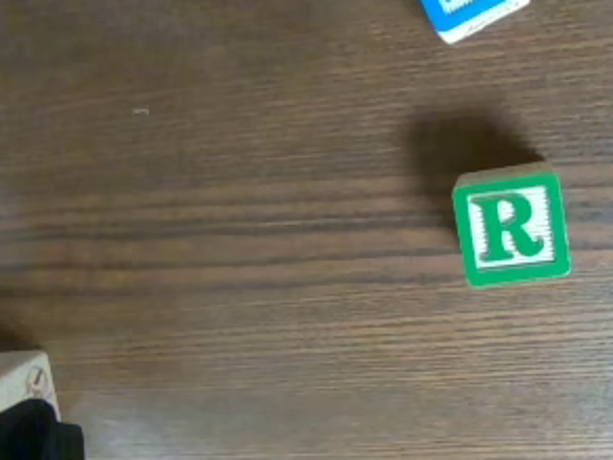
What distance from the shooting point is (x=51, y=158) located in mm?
259

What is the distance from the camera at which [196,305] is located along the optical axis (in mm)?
255

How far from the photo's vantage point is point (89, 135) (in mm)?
254

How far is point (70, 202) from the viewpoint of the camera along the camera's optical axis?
0.854 feet

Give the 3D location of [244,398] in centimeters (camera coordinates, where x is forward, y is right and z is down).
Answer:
(25.7, -2.2, 6.1)

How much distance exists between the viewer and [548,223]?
186 millimetres

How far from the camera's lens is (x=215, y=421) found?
262mm

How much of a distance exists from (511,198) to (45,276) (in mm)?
176

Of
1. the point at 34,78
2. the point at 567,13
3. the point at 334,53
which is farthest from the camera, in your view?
the point at 34,78

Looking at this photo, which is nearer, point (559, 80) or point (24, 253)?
point (559, 80)

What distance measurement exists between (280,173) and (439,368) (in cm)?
8.7

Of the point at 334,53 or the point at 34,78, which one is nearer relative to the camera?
the point at 334,53

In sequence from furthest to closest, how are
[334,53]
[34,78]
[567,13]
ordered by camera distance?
1. [34,78]
2. [334,53]
3. [567,13]

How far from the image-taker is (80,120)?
25.3 cm

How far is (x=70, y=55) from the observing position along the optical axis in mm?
250

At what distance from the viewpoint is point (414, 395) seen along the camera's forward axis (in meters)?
0.240

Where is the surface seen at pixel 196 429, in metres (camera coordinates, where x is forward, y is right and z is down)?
(0.265, -0.040, 0.074)

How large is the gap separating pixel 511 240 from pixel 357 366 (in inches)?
3.15

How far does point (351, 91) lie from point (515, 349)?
0.103 metres

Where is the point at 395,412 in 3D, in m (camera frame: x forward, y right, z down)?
(0.243, 0.032, 0.065)

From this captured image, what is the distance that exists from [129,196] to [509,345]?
0.144 meters

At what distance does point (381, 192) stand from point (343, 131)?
0.024 m
